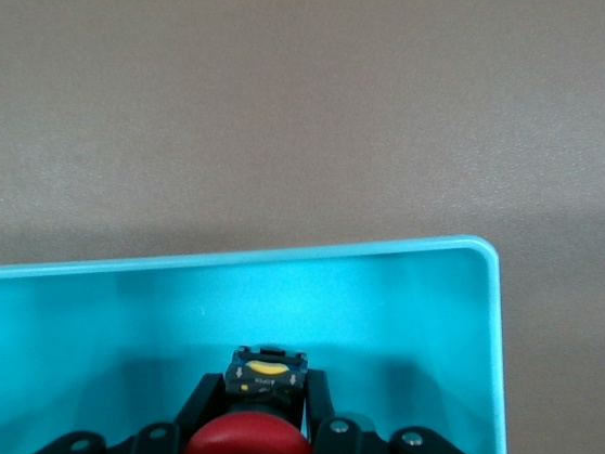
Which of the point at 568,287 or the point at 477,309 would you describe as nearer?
the point at 477,309

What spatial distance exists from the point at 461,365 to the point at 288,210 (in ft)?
0.291

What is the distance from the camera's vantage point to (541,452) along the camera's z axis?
0.182 m

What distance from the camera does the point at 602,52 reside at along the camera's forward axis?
176mm

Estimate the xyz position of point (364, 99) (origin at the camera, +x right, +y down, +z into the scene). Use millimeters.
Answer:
(26, -53, 178)

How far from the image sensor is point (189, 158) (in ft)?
0.587

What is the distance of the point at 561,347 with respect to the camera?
18.0cm

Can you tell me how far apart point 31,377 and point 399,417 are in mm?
142

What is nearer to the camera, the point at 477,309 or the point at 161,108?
the point at 477,309

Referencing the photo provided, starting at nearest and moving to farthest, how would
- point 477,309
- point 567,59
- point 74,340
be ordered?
point 477,309
point 74,340
point 567,59

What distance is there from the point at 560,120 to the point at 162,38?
0.559 ft

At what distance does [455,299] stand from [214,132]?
116mm

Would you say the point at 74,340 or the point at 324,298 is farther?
the point at 324,298

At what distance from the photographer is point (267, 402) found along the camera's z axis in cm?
13.2

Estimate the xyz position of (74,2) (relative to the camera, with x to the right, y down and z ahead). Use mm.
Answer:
(-98, -96, 177)

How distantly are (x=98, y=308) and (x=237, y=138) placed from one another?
9.0 cm

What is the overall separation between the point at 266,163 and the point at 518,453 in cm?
16.7

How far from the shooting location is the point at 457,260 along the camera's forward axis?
127mm

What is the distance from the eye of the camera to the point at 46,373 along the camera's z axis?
0.134 metres

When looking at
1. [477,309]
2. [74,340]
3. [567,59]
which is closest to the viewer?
[477,309]

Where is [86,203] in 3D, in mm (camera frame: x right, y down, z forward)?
(-94, -10, 180)

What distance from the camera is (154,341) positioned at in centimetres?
18.0

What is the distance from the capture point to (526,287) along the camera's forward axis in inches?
7.07
